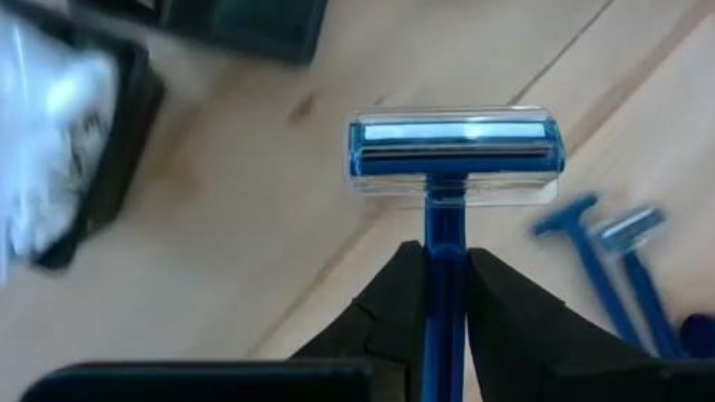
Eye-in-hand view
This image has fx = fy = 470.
### Range to the blue disposable razor near (451, 157)? Measure in cm. No need to be exact. Return JSON.
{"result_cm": 8}

### camera to the spot at (369, 7) distance pls
Measure in cm. No need to be exact. Return JSON.
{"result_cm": 26}

### Where along the depth axis is the spot at (678, 277), counting from the camera? Measure in cm. No need to be exact. Return JSON.
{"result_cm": 25}

### How far does the camera sit from the spot at (549, 13)? Measure in cm. No need to be exact. Return JSON.
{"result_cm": 25}

### Of the spot at (508, 339) and the spot at (432, 89), which one is farther from the camera? Return JSON.
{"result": "spot at (432, 89)"}

### From where this photo was taken, how far away is the spot at (105, 315)? Measure in cm. No need to be exact. Return JSON.
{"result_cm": 28}

### Can you estimate how far the spot at (105, 315) is from the blue disposable razor near (451, 157)? Measure in cm. No need to be exact. Return JSON.
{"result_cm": 27}

### What's the distance from my viewpoint to the spot at (318, 276)? Measure in cm. No need to be exact. Return JSON.
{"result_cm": 27}

